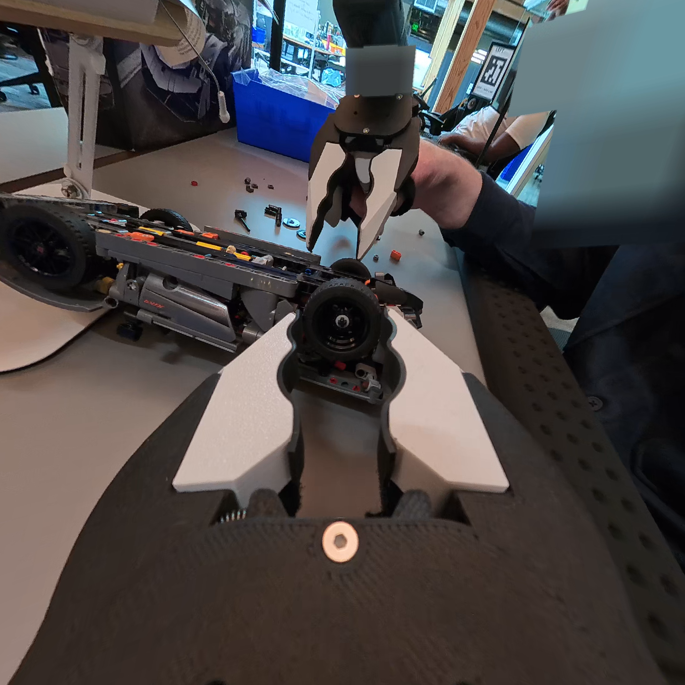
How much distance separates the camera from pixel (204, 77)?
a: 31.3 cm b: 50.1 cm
b
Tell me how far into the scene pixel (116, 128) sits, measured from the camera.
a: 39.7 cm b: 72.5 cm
a
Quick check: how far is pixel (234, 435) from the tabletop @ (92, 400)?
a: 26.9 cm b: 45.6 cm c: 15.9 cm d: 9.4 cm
c
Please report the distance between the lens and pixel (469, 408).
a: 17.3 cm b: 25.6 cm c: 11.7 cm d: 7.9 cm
d
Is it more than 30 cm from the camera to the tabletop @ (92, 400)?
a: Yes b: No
b
